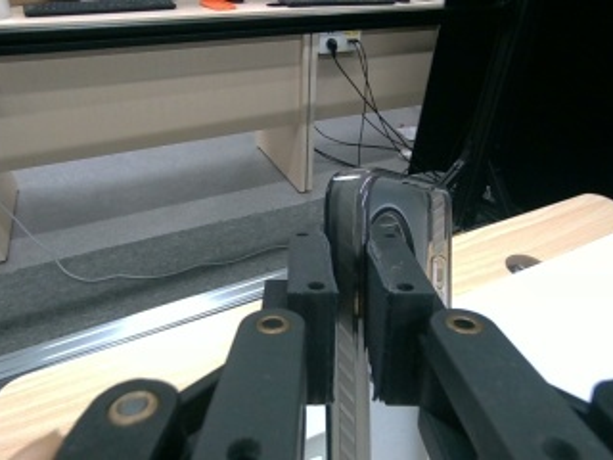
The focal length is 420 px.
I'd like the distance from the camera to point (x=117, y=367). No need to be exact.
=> 0.38 metres
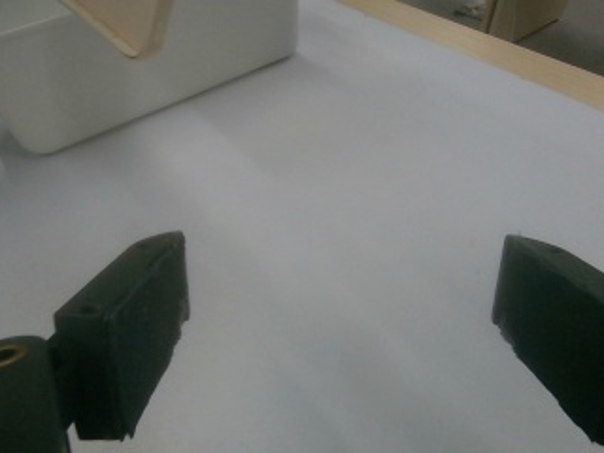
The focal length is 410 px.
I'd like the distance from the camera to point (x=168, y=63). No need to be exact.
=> 0.33 metres
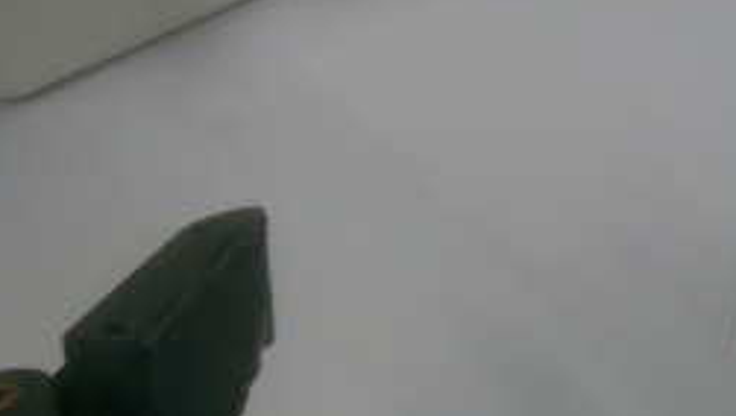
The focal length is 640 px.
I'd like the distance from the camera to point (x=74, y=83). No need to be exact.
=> 0.35 metres
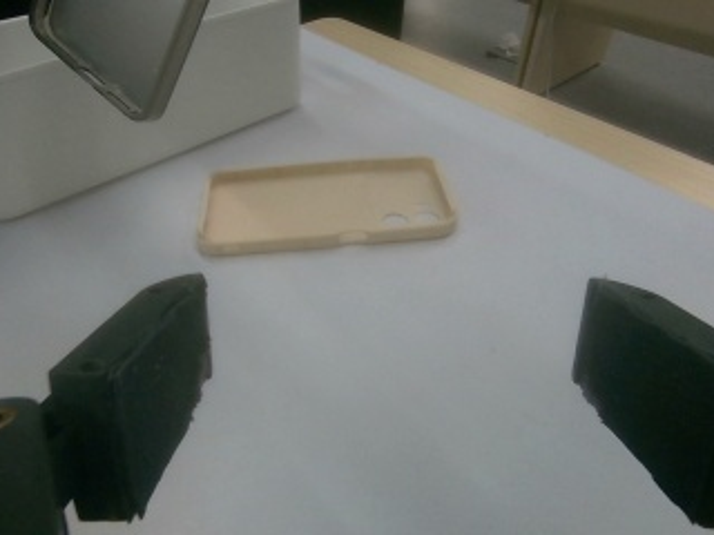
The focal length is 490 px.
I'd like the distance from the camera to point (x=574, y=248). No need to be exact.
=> 0.31 metres
